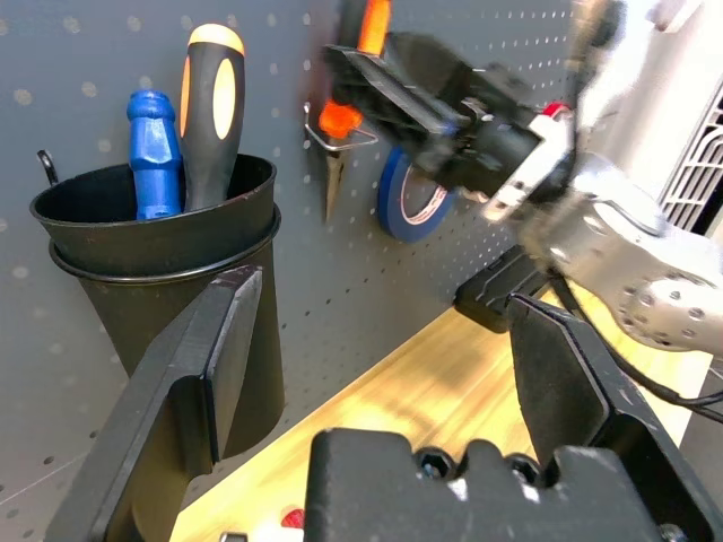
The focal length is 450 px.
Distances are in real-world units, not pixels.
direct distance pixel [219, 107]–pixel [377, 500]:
17 cm
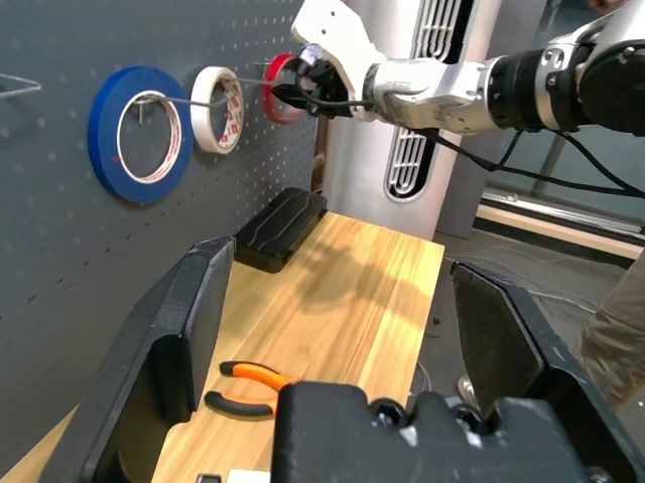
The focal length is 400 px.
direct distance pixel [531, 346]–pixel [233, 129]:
42 cm
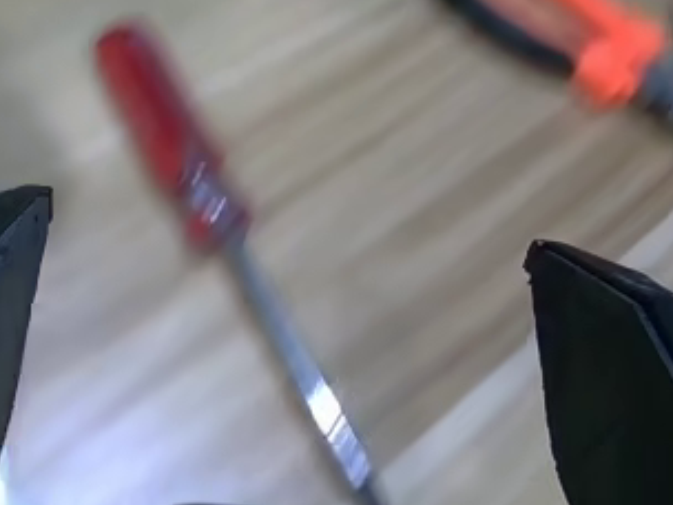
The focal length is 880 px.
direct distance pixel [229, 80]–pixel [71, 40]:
6 cm
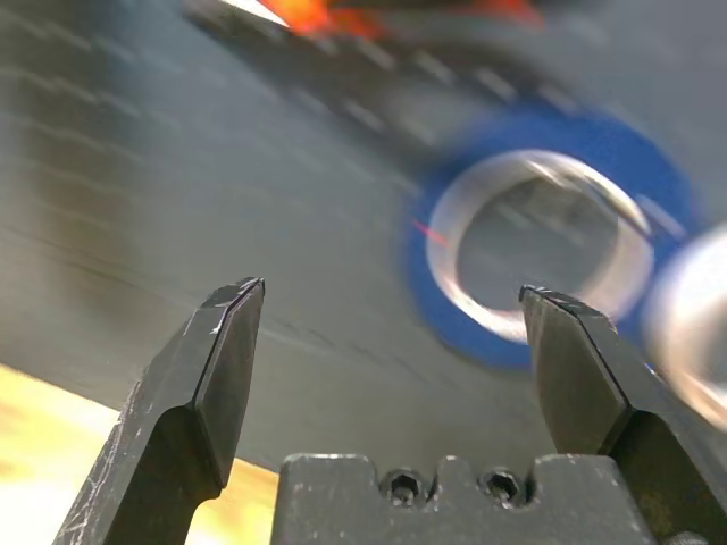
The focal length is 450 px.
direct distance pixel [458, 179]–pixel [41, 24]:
20 cm
